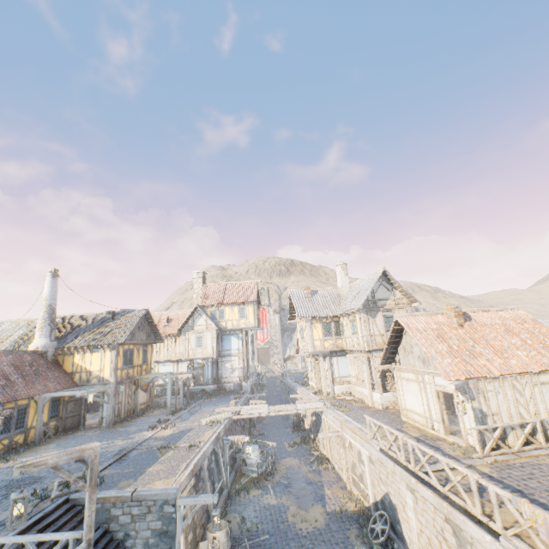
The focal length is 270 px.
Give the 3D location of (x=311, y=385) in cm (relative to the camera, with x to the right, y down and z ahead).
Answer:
(408, 1215, 3002)

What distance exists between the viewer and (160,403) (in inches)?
1001

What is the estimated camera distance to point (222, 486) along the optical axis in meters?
15.6

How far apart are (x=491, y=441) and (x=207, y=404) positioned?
69.9 feet

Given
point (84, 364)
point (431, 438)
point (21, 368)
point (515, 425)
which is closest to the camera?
point (515, 425)

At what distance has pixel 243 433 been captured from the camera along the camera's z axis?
918 inches

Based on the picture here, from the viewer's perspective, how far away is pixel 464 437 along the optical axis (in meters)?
11.9

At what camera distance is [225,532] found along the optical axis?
1114cm

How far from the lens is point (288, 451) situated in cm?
2145

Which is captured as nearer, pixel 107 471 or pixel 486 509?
pixel 486 509

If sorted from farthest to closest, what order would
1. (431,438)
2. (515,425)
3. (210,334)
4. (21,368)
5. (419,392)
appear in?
(210,334)
(21,368)
(419,392)
(431,438)
(515,425)

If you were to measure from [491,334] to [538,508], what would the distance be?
10.0 m

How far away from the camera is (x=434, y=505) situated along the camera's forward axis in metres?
8.66

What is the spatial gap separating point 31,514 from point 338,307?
22.2 metres

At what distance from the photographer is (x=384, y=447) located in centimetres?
1211

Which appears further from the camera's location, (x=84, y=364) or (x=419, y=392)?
(x=84, y=364)

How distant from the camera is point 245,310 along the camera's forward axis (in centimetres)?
3231

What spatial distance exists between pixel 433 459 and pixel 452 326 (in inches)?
259

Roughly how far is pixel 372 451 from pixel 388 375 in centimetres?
666

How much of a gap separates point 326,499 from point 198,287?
2613 cm

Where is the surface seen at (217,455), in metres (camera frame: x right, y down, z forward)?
(-3.34, 10.58, 16.08)

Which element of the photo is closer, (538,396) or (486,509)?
(486,509)

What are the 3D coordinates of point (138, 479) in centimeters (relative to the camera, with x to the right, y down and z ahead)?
(-561, 848, 1133)
